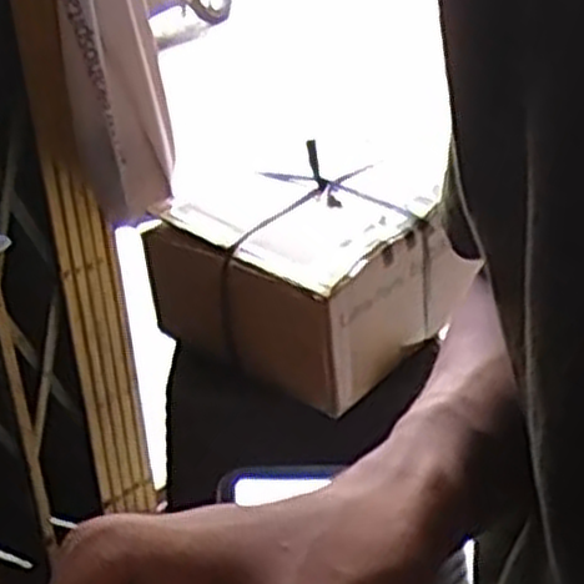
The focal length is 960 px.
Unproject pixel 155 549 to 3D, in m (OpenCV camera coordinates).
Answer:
(-0.032, 0.059, 0.223)

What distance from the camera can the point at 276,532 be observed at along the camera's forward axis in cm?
23.5

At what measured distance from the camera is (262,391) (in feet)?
3.137

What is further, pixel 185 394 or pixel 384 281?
pixel 185 394

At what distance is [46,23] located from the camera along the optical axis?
1.112 m

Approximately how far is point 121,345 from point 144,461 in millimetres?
200

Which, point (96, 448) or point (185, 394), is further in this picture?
point (96, 448)

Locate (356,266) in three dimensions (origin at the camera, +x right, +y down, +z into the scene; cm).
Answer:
(5.6, -2.3, 84.5)

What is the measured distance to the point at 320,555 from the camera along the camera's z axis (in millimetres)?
228

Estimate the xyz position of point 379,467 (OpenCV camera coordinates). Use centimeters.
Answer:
(2.4, 4.8, 27.1)

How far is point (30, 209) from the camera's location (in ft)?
3.750

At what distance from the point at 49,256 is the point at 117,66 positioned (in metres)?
0.291

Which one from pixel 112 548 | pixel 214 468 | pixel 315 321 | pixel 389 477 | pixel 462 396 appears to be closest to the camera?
pixel 112 548

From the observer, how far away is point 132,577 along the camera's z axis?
21.7 cm

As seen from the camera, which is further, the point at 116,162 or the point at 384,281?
the point at 116,162

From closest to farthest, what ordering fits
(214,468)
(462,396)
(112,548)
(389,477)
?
(112,548)
(389,477)
(462,396)
(214,468)

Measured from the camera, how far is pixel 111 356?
130.5cm

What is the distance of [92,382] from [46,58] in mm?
442

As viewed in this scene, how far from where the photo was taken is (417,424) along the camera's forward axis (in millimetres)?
297

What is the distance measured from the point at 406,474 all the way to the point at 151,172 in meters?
0.788

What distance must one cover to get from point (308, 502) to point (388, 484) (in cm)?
2.7

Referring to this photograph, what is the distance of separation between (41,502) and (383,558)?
3.762 feet

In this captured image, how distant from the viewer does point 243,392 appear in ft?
3.149
